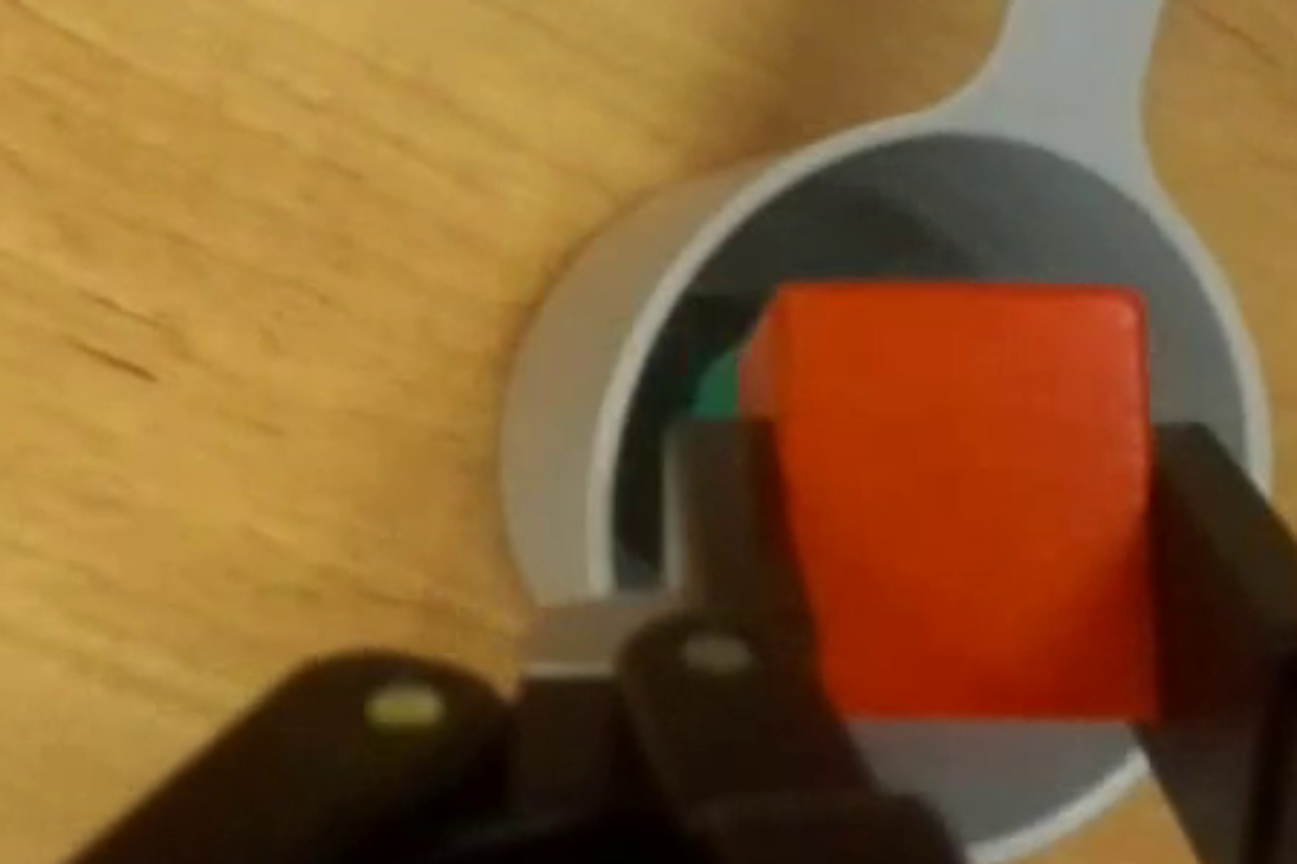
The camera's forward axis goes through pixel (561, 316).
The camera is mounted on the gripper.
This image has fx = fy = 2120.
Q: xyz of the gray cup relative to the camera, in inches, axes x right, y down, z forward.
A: (2.0, -0.6, 9.9)
